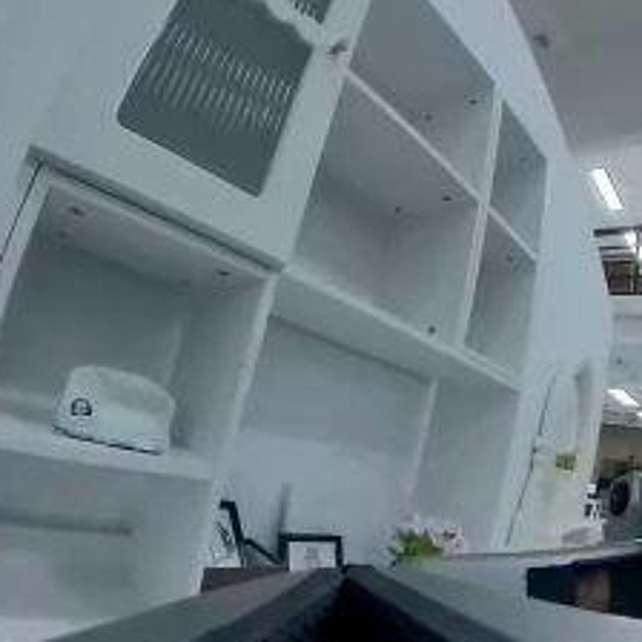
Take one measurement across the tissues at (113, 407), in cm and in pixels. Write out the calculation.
Actual size ≈ 11.9 cm
Edge pixels: (62, 395), (171, 422)
Apparent size = √((171 − 62)² + (422 − 395)²) = 112 px
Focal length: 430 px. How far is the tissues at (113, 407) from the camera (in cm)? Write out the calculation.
Distance from the camera = focal length × actual size ÷ apparent size = 430 × 11.9 ÷ 112 = 45.7 cm
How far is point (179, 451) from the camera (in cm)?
51.8
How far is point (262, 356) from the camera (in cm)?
79.2
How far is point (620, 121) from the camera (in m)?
4.256
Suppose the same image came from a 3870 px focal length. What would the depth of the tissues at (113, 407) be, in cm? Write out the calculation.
Distance from the camera = focal length × actual size ÷ apparent size = 3870 × 11.9 ÷ 112 = 411.2 cm
